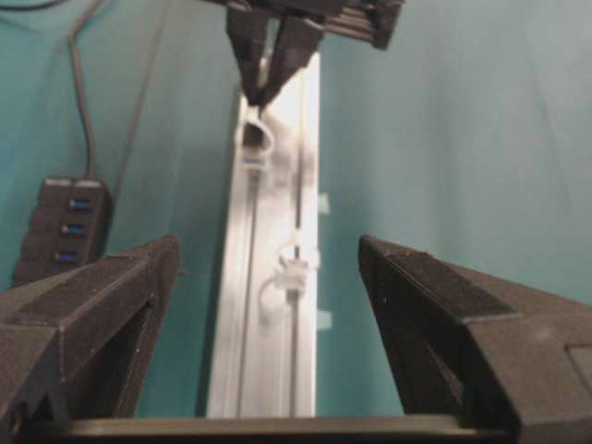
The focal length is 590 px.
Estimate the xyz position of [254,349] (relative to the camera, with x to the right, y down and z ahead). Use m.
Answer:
(-0.018, 0.079, 0.356)

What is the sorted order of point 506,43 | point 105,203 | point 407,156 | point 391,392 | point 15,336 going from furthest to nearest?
point 506,43, point 407,156, point 105,203, point 391,392, point 15,336

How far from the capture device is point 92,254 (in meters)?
0.392

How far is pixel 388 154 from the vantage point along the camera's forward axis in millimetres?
460

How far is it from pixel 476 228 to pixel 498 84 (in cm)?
15.5

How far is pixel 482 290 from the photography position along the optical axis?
99 millimetres

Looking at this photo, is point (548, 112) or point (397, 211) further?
point (548, 112)

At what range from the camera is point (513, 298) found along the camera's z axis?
0.309 ft

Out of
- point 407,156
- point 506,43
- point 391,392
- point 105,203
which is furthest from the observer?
point 506,43

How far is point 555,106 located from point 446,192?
5.60 inches

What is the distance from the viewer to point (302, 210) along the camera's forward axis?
1.358 feet

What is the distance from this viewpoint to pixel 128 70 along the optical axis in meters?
0.504

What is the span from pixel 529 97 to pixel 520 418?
1.594ft

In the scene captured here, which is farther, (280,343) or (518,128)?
(518,128)

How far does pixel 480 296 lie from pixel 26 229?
38.3 centimetres

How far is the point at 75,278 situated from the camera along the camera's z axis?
0.108m

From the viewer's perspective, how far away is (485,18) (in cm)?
55.6

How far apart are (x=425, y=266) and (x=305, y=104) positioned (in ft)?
1.201

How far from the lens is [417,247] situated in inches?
16.29

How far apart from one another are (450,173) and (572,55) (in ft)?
0.635

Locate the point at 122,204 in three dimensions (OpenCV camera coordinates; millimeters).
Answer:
(-117, -10, 426)

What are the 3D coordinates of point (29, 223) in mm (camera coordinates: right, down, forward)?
(-174, 3, 400)

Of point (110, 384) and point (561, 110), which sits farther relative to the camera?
point (561, 110)
